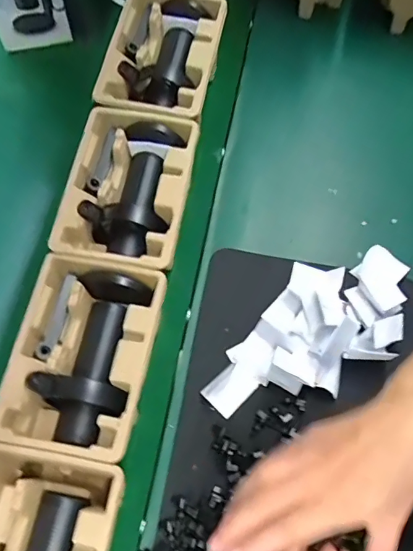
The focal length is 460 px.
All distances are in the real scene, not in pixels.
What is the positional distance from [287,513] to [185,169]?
46.4cm

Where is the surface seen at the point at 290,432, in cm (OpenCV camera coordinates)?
(10.5, 19.9, 55.3)

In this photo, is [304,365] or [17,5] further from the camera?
[17,5]

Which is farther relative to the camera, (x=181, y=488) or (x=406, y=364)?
(x=181, y=488)

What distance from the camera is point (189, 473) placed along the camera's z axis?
53.9 cm

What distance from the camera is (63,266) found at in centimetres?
57.3

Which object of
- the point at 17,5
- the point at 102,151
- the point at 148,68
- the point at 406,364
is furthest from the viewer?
the point at 17,5

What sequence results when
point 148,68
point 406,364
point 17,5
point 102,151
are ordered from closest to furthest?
point 406,364
point 102,151
point 148,68
point 17,5

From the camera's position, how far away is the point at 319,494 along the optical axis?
26.8 cm

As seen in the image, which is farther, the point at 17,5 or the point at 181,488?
the point at 17,5

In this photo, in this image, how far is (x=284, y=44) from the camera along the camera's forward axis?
3.134 feet

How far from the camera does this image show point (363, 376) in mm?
589

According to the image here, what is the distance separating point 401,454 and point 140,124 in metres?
0.543

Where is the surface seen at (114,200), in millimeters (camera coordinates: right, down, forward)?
(-117, -88, 624)

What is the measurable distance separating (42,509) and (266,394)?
29.5 cm

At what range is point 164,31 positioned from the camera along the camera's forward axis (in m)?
0.779

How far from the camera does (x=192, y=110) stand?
2.195 ft

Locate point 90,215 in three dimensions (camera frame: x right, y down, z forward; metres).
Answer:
(-0.144, -0.067, 0.608)

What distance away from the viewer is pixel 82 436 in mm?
494

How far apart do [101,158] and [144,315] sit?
9.56 inches

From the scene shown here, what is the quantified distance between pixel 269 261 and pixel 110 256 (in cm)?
23.7

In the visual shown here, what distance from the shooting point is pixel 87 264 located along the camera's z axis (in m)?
0.569

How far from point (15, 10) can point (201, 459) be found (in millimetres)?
756
